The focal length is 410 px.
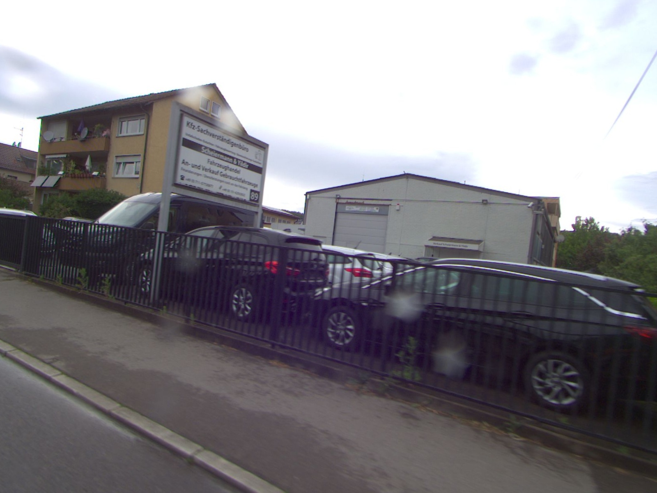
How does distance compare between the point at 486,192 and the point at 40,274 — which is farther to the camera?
the point at 486,192

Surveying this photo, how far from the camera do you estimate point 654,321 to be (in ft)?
13.5

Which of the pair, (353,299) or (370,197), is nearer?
(353,299)

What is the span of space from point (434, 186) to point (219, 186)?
1935 cm

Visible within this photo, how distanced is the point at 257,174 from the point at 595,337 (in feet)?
23.7

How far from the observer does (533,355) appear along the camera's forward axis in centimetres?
464

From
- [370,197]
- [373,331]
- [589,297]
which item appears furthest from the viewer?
[370,197]

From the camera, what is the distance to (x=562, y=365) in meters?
4.40

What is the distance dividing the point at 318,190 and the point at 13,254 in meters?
21.7

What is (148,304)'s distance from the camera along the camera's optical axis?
7.29 meters

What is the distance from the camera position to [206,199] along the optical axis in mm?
8157

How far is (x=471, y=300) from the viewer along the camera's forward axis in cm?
491

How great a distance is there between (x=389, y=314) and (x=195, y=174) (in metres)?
5.10

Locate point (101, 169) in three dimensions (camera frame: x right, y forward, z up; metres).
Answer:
(-16.18, 28.39, 5.25)

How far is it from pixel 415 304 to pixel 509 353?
3.85 ft

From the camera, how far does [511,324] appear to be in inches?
175

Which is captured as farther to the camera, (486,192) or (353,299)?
(486,192)

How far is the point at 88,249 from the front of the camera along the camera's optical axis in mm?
7522

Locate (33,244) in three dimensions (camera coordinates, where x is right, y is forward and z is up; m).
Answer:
(-6.38, 8.51, 0.05)

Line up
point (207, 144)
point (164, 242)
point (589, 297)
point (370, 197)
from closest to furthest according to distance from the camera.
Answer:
point (589, 297) < point (164, 242) < point (207, 144) < point (370, 197)

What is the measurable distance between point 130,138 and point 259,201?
2218 centimetres

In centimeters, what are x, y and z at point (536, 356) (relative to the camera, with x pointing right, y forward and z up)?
(232, 460, -119)

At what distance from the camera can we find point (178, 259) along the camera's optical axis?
6163 millimetres
